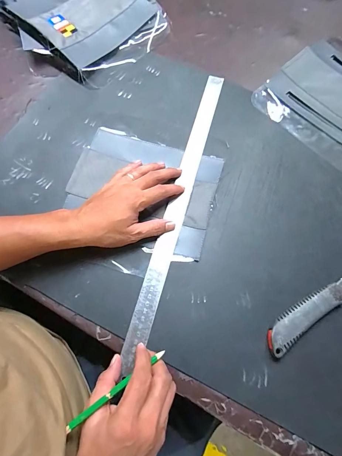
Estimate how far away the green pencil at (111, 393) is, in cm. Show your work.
Edges: (66, 430), (165, 350)
Real span across the view ≈ 14.0 cm
Apparent span = sqrt((165 - 66)^2 + (430 - 350)^2) = 127 px
Focal length ≈ 280 px
Depth = focal length * real span / apparent span = 280 * 14.0 / 127 = 30.9 cm
